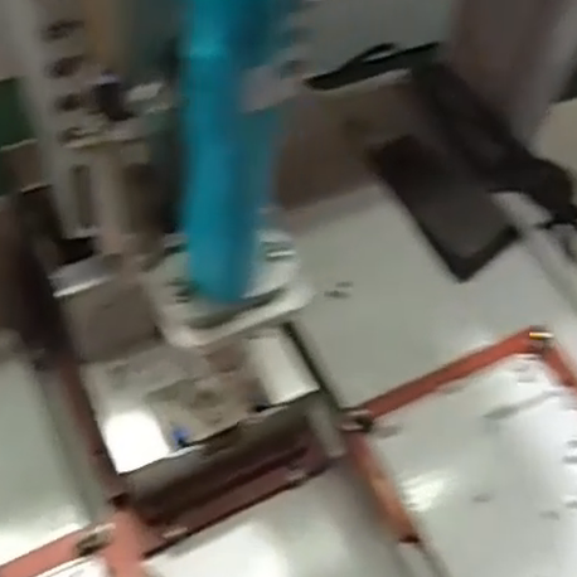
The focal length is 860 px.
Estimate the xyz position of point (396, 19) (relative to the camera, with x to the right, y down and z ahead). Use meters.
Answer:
(0.125, -0.313, 0.987)

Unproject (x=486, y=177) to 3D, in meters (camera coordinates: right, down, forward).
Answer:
(0.166, -0.094, 0.722)

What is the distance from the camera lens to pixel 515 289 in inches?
26.56

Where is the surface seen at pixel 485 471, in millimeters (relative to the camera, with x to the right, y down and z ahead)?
(120, 111, 536)

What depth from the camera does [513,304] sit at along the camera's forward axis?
0.664 meters

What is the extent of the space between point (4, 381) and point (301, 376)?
19.7 cm

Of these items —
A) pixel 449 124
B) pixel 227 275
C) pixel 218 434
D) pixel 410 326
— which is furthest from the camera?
pixel 449 124

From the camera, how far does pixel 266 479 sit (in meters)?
0.578

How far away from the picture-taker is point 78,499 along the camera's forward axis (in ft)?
1.765

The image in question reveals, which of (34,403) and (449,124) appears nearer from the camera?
(34,403)

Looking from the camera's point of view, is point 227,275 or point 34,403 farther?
point 34,403

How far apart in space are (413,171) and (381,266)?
0.296ft

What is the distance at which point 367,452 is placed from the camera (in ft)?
1.754

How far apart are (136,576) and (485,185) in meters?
0.419

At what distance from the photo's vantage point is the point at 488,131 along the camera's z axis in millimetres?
733

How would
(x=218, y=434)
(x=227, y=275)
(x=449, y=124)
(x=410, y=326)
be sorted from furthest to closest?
(x=449, y=124), (x=410, y=326), (x=218, y=434), (x=227, y=275)

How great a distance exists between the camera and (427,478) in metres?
0.530

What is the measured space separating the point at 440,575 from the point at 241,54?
0.357 meters

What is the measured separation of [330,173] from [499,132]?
0.525 ft

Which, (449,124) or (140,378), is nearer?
(140,378)

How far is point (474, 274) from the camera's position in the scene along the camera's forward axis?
67.5 centimetres

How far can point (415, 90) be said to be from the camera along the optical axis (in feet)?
2.491

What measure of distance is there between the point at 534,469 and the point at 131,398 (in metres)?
0.250
